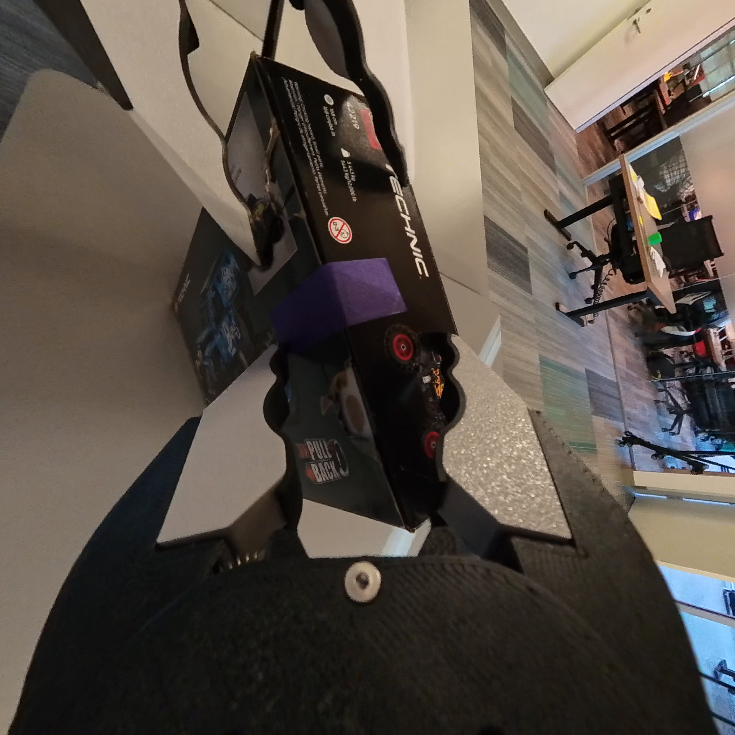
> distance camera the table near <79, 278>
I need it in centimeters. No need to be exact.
Roughly 28 cm from the viewpoint.
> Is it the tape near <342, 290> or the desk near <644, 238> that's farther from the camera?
The desk is the farther one.
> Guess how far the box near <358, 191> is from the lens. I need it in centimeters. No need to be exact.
About 13 cm from the camera.
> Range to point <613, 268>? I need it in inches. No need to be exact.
115 in from the camera.
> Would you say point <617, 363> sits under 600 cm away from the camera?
Yes.
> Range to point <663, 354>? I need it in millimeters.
I'd say 4370 mm.
